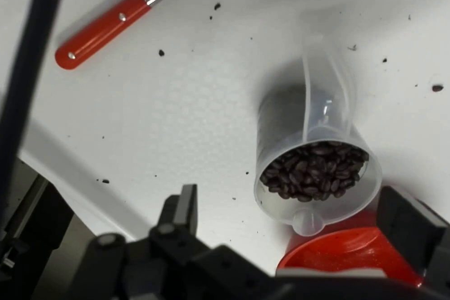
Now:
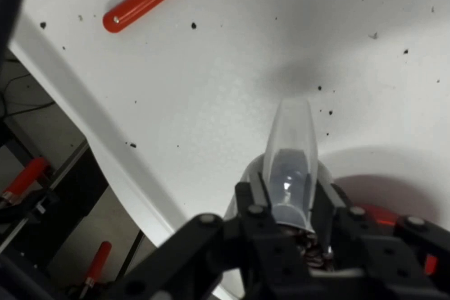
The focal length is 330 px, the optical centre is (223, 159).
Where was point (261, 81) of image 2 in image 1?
[240, 103]
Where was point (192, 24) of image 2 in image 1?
[159, 51]
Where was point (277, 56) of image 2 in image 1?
[255, 76]
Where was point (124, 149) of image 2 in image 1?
[96, 187]
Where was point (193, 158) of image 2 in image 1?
[173, 185]
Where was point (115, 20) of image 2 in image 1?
[71, 56]
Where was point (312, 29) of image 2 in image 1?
[290, 46]
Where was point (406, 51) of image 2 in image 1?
[384, 60]
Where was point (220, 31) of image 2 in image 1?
[191, 56]
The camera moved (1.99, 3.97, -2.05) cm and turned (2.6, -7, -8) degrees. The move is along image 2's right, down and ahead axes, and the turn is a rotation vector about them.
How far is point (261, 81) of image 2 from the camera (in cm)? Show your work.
In image 1: (240, 103)
Lens distortion: small
With the camera's turn undone = (240, 103) rotated by (-2.6, 7, 8) degrees = (287, 123)
Parallax in y = 123 - 81 = 42 px
Pixels from centre = 123 - 159 = -36 px
Depth = (focal length × move down - pixels from centre × move ahead) / parallax = (330 × 3.97 - (-36) × (-2.05)) / 42 = (1310.1 - 73.8) / 42 = 1236.3 / 42 = 29.4 cm
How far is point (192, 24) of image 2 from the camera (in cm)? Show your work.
In image 1: (159, 51)
Lens distortion: small
With the camera's turn undone = (159, 51) rotated by (-2.6, 7, 8) degrees = (215, 64)
Parallax in y = 64 - 24 = 40 px
Pixels from centre = 64 - 159 = -95 px
Depth = (focal length × move down - pixels from centre × move ahead) / parallax = (330 × 3.97 - (-95) × (-2.05)) / 40 = (1310.1 - 194.75) / 40 = 1115.35 / 40 = 27.9 cm
